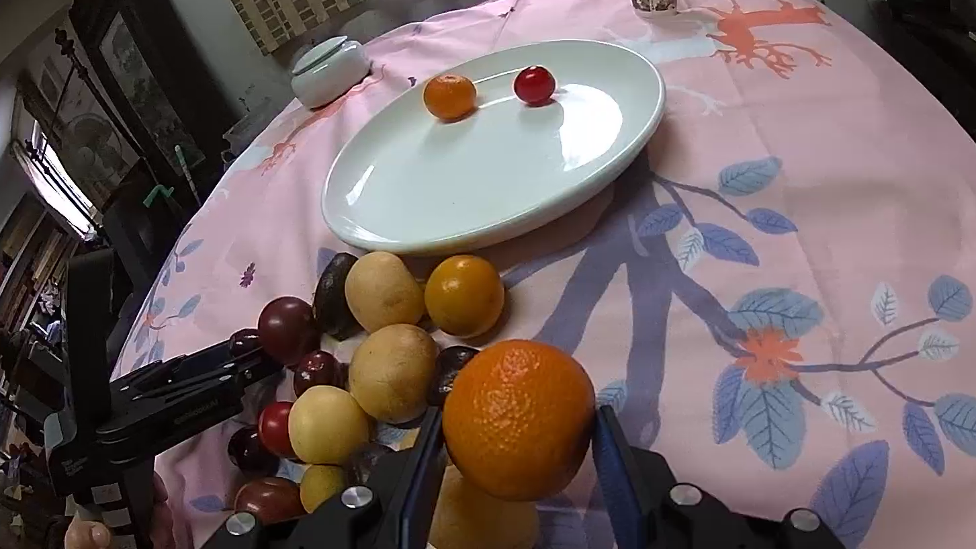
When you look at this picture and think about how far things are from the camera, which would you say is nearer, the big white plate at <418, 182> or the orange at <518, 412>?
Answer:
The orange is nearer.
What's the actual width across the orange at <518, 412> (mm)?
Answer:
39 millimeters wide.
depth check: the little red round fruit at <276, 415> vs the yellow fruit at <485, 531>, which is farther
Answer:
The little red round fruit lies farther out.
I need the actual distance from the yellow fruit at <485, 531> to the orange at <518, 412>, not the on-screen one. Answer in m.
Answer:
My estimate is 0.044 meters.
